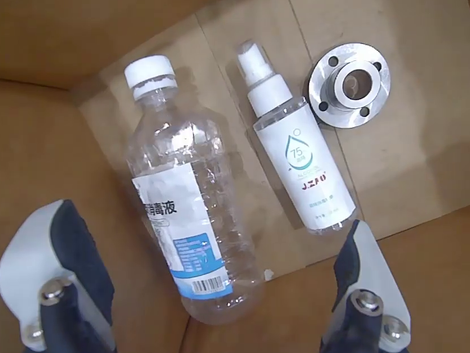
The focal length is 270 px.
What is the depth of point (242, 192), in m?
0.226
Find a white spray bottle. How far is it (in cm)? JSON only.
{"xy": [287, 129], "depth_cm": 17.6}
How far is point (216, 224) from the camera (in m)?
0.176
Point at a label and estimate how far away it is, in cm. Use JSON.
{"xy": [170, 195], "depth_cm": 16.6}
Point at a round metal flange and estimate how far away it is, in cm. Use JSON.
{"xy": [350, 82], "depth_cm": 18.5}
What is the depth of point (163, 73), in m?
0.160
